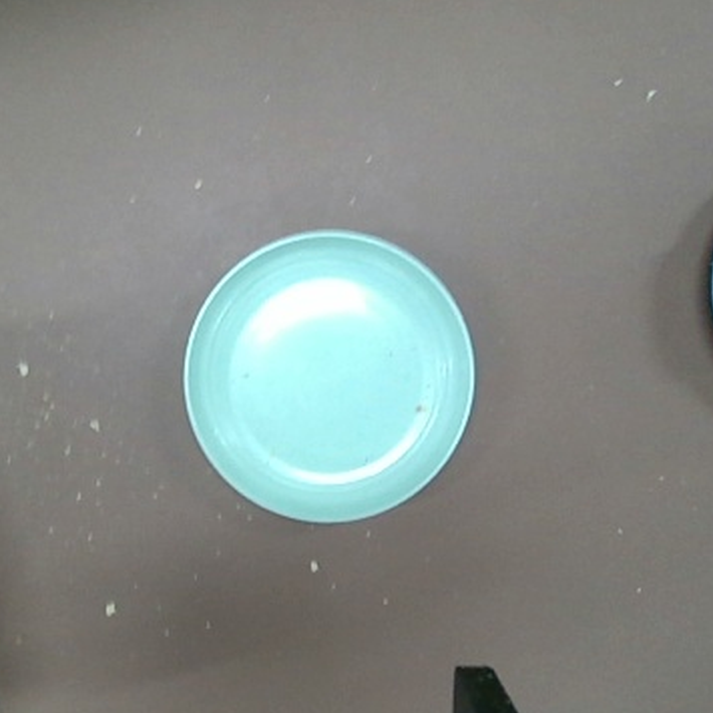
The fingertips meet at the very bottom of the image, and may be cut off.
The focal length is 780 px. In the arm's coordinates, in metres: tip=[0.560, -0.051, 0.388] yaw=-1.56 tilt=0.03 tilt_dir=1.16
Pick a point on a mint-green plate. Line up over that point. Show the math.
Mint-green plate: at (330, 378)
Spot straight below the gripper: (277, 434)
Offset right in the picture ≈ 0.037 m
Offset up in the picture ≈ 0.039 m
Picture right, in the arm's axes = (cos(yaw), sin(yaw)) = (cos(-1.56), sin(-1.56)) = (0.011, -1.000)
Picture up, in the arm's axes = (-sin(yaw), cos(yaw)) = (1.000, 0.011)
Move = offset right * picture right + offset up * picture up = 0.037 * (0.011, -1.000) + 0.039 * (1.000, 0.011) = (0.039, -0.037) m
Target = tip + move = (0.560, -0.051) + (0.039, -0.037) = (0.599, -0.088) m
Distance to move = sqrt(0.039^2 + (-0.037)^2) = 0.054 m
Lined up to begin with (within 0.02 m)? 0.054 >= 0.02, so no
